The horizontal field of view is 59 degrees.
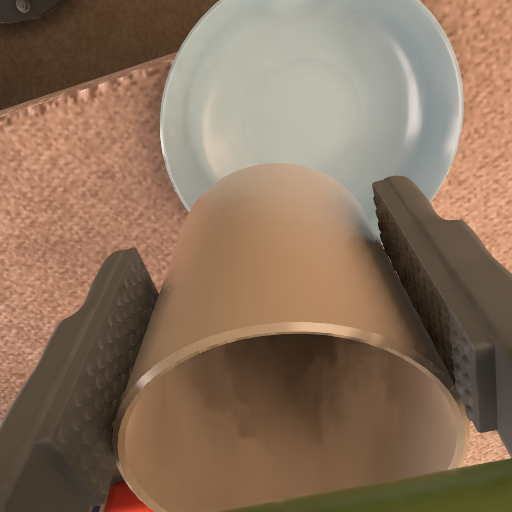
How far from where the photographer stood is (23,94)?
99.9 centimetres

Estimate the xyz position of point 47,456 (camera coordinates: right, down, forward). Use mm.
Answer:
(-38, 37, 84)

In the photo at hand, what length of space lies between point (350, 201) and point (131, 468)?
0.097m

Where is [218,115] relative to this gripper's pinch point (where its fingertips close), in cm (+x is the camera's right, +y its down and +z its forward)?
(-2.5, -8.3, 14.4)

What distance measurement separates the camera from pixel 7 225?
1.119 ft

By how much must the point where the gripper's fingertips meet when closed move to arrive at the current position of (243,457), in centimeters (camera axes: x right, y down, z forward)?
(-0.5, 6.6, -1.0)

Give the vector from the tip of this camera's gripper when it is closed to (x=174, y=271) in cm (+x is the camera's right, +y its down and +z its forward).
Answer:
(-2.2, 1.0, -2.7)

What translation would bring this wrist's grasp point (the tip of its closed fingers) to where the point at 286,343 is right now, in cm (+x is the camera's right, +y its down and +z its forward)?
(1.1, 4.0, 3.2)

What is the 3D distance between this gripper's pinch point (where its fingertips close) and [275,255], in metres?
0.047

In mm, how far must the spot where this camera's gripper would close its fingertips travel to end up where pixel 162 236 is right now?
215

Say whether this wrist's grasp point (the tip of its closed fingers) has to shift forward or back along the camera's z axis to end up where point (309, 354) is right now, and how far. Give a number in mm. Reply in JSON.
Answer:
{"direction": "forward", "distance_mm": 24}

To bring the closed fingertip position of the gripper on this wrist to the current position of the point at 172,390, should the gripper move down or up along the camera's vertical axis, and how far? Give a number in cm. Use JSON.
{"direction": "down", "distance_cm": 4.5}

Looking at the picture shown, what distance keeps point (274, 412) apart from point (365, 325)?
82 millimetres

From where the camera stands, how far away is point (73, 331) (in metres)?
0.107

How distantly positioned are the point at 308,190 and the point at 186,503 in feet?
0.297

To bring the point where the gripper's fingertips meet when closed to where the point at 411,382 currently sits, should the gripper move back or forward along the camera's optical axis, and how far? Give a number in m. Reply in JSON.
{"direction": "back", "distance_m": 0.024}

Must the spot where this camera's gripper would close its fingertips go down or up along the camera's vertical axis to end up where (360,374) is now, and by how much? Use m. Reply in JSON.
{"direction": "down", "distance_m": 0.045}

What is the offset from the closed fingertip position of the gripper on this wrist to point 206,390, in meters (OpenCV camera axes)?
(-0.017, 0.050, 0.001)

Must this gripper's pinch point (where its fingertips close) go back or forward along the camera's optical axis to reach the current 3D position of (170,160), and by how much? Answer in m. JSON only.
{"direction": "forward", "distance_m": 0.121}

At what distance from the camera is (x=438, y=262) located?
0.091 meters
